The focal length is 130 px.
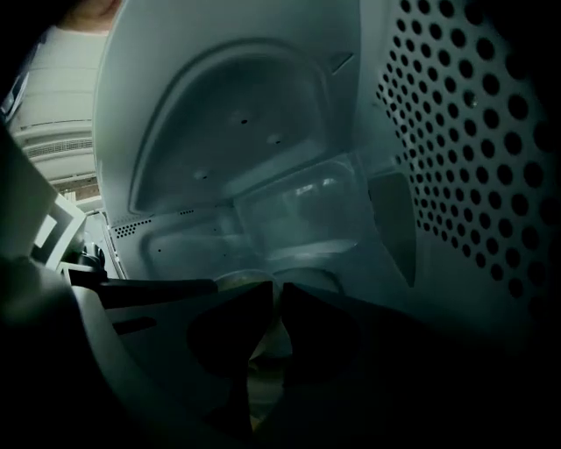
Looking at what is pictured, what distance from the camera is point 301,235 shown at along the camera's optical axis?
28.7 cm

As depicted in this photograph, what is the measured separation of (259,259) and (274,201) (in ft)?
0.490

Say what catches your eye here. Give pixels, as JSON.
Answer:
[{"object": "perforated side wall", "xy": [474, 131]}]

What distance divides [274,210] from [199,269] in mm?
201

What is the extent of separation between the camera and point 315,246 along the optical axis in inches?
10.85

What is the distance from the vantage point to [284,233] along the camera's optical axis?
0.992 feet

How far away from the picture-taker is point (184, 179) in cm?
14.8

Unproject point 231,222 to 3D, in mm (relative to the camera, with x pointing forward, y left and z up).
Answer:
(318, 116, -3)

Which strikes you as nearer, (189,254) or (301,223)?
(189,254)

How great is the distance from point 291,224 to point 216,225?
0.170 m

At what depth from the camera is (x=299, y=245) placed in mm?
295

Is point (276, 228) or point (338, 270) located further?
point (276, 228)

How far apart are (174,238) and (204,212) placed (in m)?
0.081

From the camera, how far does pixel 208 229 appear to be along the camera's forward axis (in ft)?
0.873

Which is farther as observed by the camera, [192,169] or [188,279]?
[188,279]

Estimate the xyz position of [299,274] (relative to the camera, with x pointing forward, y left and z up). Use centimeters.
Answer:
(22.2, -3.7, -9.3)

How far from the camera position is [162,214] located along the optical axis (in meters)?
0.177

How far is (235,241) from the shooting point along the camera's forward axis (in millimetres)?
318
